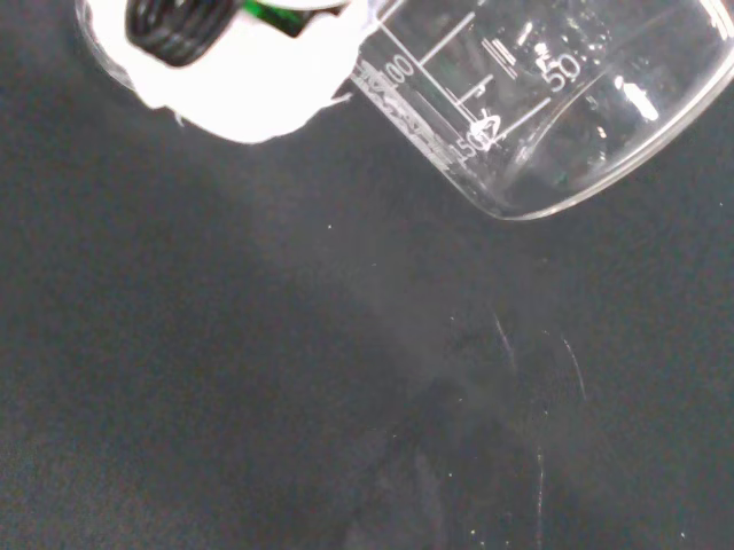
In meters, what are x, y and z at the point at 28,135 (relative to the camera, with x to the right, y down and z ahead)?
(-0.113, -0.046, 0.233)

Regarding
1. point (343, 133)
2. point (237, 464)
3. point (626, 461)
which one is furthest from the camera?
point (626, 461)

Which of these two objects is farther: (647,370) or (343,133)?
(647,370)

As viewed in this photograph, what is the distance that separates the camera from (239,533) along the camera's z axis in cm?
25.2

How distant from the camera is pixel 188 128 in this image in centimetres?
25.6

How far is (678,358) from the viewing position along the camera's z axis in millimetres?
352

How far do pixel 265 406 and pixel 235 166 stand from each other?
0.296ft

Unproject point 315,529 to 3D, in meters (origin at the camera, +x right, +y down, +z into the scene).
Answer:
(-0.020, 0.096, 0.264)

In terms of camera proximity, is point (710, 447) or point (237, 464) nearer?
point (237, 464)

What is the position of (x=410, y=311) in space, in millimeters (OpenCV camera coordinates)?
(16, 15, 289)

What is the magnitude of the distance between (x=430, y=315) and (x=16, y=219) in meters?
0.16

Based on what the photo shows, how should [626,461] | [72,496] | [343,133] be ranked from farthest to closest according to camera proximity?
[626,461]
[343,133]
[72,496]

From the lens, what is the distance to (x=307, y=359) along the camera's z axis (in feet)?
0.88

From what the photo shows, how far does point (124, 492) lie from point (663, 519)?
0.819ft

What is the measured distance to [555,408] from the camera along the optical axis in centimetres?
31.7

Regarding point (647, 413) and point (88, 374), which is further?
point (647, 413)

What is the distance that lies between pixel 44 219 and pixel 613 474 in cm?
26.5

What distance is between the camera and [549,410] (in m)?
0.32

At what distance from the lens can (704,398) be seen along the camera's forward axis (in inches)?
14.09

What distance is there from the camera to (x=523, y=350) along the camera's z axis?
0.31m

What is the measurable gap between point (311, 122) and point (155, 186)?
0.07m

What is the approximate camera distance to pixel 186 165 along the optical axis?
0.835ft

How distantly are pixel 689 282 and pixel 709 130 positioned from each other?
8.4 cm
